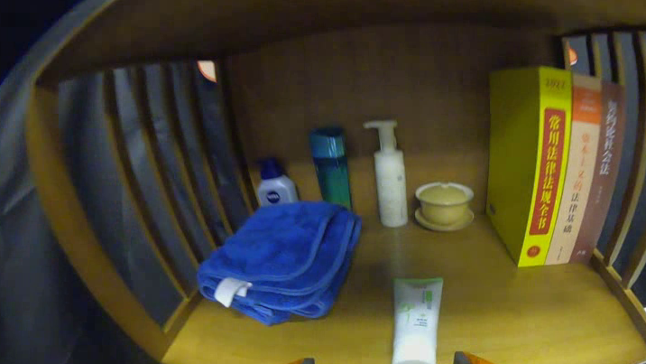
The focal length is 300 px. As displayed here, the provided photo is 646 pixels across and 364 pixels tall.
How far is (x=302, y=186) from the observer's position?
0.620m

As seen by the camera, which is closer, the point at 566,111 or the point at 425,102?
the point at 566,111

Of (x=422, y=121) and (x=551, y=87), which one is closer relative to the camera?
(x=551, y=87)

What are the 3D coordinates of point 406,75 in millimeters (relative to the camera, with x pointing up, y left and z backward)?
(220, -130, -473)

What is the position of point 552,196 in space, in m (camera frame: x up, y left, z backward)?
(-0.004, -0.296, -0.305)

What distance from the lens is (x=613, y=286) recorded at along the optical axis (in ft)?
0.810

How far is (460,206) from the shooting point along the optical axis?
465 millimetres

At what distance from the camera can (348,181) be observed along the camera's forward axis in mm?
565

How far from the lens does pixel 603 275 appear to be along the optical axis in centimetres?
27.8

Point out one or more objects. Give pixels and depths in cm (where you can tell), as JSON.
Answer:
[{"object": "white pump bottle", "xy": [389, 176], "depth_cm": 48.8}, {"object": "wooden countertop", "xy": [521, 319], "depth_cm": 26.8}, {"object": "white tube", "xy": [415, 330]}, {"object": "blue cap", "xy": [270, 167], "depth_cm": 57.9}, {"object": "saucer", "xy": [455, 227], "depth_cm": 47.8}, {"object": "folded blue towel", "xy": [281, 258]}]

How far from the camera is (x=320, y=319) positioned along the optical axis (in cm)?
35.0

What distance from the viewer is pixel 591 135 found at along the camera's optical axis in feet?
0.833

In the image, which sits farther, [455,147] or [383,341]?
[455,147]

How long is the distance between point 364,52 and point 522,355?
0.569 metres

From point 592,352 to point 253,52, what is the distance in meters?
0.768

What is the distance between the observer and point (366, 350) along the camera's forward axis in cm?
28.3

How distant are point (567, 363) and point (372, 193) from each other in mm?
479

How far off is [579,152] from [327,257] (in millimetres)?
370
